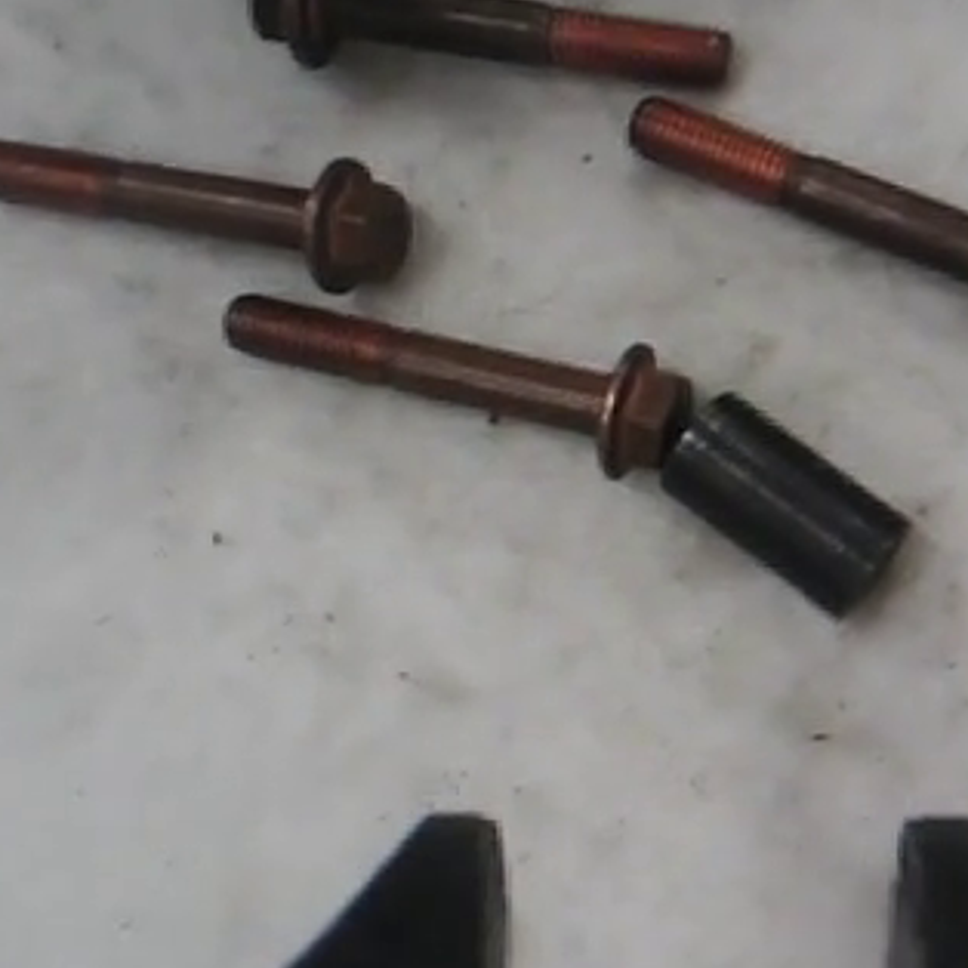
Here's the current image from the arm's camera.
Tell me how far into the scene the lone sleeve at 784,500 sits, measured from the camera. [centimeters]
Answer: about 21.6 cm
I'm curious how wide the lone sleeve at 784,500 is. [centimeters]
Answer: about 1.8 cm
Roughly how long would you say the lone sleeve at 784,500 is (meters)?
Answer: about 0.036 m
